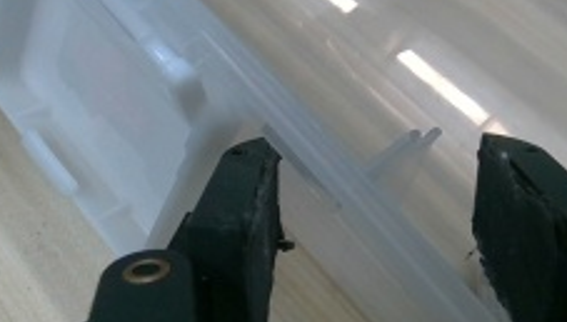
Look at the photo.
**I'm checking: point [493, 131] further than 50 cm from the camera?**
nope

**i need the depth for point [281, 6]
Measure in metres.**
0.207

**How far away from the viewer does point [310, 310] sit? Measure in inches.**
6.6

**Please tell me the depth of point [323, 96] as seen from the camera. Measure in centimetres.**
19.2

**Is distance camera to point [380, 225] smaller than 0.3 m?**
yep

